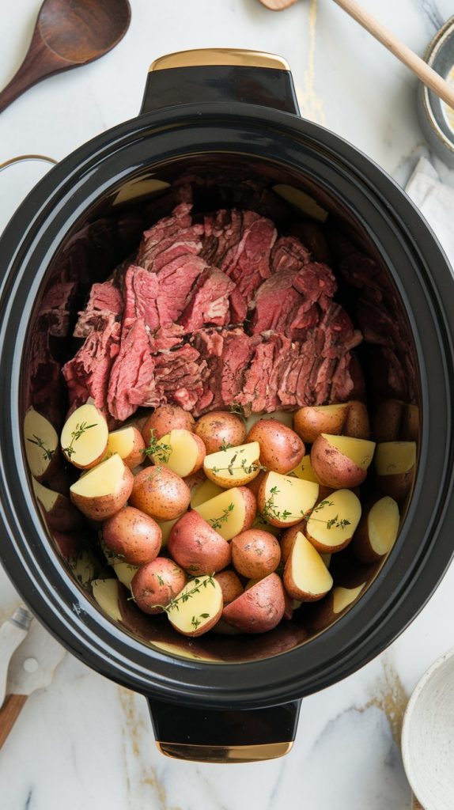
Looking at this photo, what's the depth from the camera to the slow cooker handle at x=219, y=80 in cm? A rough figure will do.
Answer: 65
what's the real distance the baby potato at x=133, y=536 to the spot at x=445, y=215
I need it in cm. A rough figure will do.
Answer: 36
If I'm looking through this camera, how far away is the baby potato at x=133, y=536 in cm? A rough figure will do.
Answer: 67
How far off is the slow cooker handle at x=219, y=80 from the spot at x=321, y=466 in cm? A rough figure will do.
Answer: 26
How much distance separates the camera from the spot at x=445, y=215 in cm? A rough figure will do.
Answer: 80
